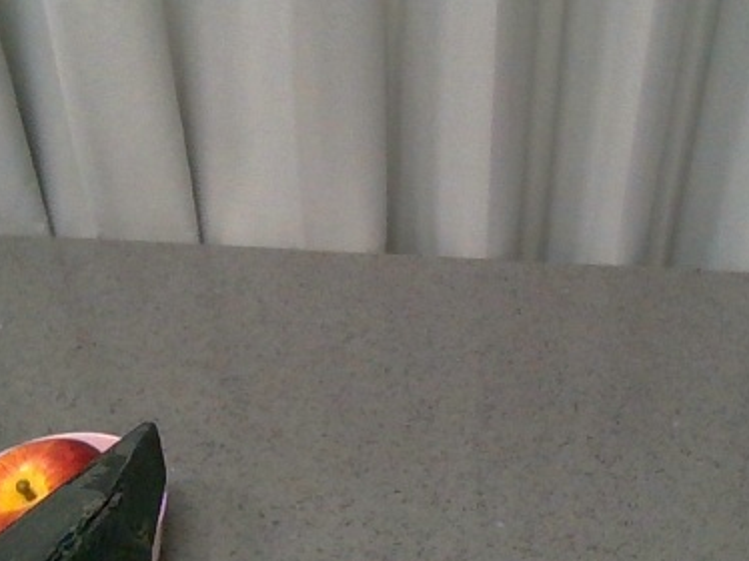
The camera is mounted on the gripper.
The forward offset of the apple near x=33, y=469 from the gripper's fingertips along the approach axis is 21.2 centimetres.
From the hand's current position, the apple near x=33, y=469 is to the left.
